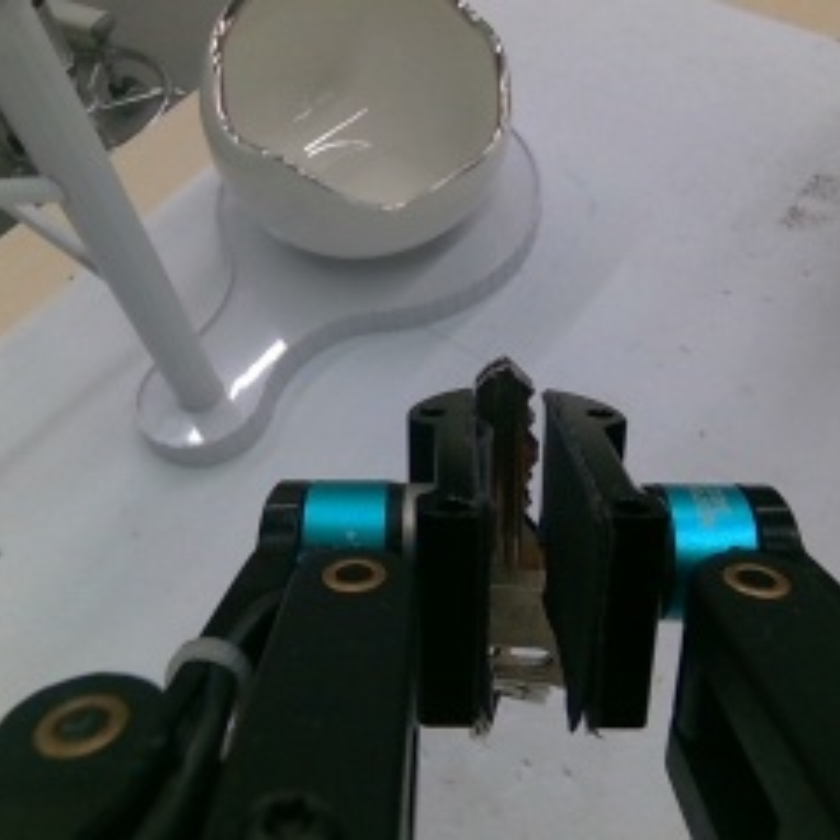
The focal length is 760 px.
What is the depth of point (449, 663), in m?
0.08
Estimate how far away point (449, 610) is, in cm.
7.9
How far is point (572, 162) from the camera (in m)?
0.41
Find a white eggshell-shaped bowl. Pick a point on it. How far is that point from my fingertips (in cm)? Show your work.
Where the fingertips would meet: at (502, 470), depth ≈ 11.4 cm
White eggshell-shaped bowl: at (358, 85), depth ≈ 36.7 cm
Forward = object depth − fingertip depth = 36.7 − 11.4 = 25.3 cm
Right of the fingertips ≈ -4.8 cm
Down from the fingertips ≈ -16.9 cm
Straight-line distance = √(forward² + right² + down²) = √(25.3² + (-4.8)² + (-16.9)²) = 30.8 cm
